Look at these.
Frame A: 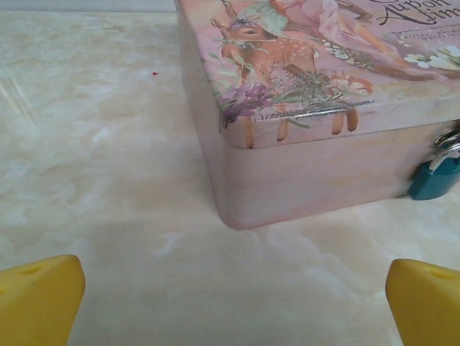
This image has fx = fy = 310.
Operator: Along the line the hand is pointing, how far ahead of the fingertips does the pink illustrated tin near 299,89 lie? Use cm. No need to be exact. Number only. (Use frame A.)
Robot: 6
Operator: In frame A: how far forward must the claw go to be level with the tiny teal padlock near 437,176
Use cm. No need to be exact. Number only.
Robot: 8
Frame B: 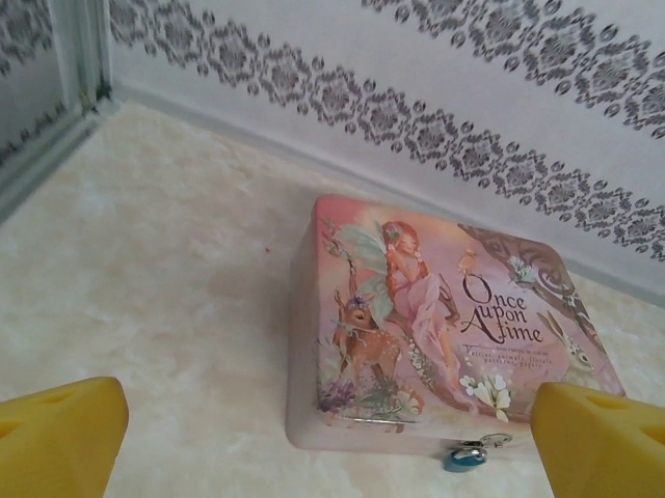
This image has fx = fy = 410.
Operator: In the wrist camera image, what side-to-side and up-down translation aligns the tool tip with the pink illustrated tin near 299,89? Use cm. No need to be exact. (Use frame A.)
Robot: 3 right and 4 up
